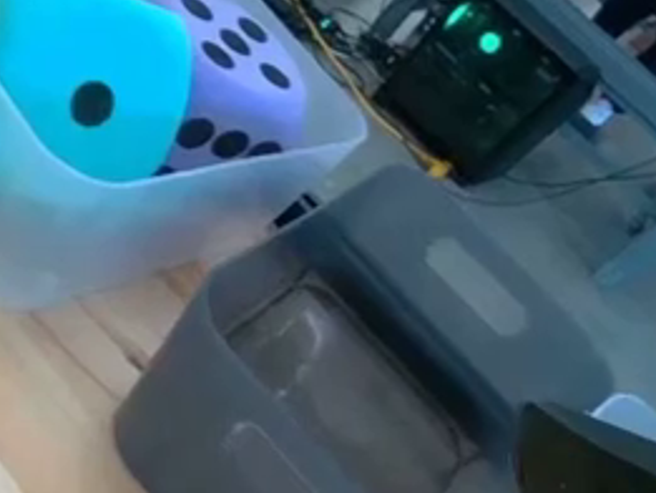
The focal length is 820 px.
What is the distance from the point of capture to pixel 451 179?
289.8 cm

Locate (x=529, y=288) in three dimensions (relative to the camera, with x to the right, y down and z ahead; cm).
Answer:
(8.9, 2.0, 40.4)

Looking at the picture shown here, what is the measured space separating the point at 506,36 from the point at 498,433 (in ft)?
8.165

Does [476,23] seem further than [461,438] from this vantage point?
Yes

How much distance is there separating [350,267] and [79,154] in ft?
0.580

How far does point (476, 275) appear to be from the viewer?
0.410 metres

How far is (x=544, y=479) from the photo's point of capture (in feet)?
0.352

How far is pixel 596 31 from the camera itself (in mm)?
2805

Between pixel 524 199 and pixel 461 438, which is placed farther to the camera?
pixel 524 199

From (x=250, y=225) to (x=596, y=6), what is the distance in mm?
3144

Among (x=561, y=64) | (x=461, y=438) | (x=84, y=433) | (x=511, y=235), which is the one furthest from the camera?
(x=511, y=235)

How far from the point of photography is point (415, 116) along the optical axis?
2940mm

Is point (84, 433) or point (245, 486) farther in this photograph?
point (84, 433)

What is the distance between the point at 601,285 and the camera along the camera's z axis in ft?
10.086

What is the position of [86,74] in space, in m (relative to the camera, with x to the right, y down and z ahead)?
(-0.085, -0.061, 0.281)

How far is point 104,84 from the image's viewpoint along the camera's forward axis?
11.26 inches

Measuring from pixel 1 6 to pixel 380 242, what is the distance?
0.714ft

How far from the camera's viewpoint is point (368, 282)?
0.429 m

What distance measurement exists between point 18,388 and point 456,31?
2.700 meters

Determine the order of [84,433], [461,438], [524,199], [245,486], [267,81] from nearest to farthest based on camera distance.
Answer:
1. [245,486]
2. [84,433]
3. [267,81]
4. [461,438]
5. [524,199]

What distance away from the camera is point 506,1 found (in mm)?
2724

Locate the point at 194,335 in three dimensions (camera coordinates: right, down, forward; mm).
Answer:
(-42, 28, 252)

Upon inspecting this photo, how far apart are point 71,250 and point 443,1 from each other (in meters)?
2.779
